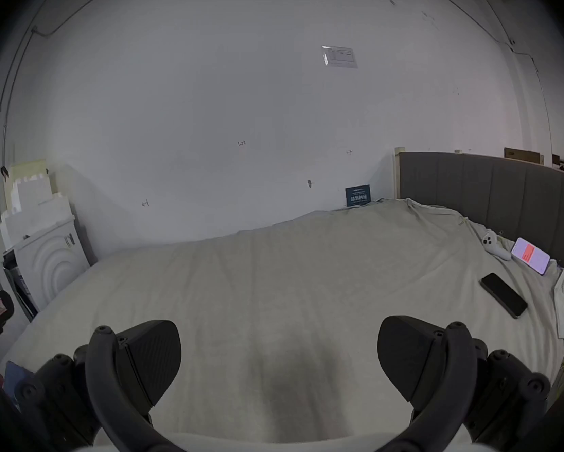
[request] How far does the camera sit from the surface at [337, 346] in inches? Tell me briefly.
[reply] The surface at [337, 346] sits about 11.8 inches away.
[request] In this picture, how far from the camera is the surface at [290, 235] in inches? Tell me briefly.
[reply] The camera is 32.5 inches from the surface at [290, 235].
[request] camera to the surface at [422, 254] distance pls
Report lengths in inches. Tell me briefly.
[reply] 19.2 inches, roughly.
[request] I'd like the distance from the camera to the surface at [247, 173]. Report lengths in inches. Tell me briefly.
[reply] It's roughly 39.5 inches from the lens.
[request] If I'm looking through this camera, how far away is the surface at [291, 171] in inches? Tell me briefly.
[reply] Maybe 40.8 inches.
[request] Find the real distance, not the image one, between the surface at [337, 346] and the surface at [216, 184]. Report lengths in inches. Tell me briefly.
[reply] approx 37.0 inches
[request] What distance separates the surface at [291, 171] from the surface at [207, 147] in inches? Tell me briefly.
[reply] The distance is about 18.7 inches.
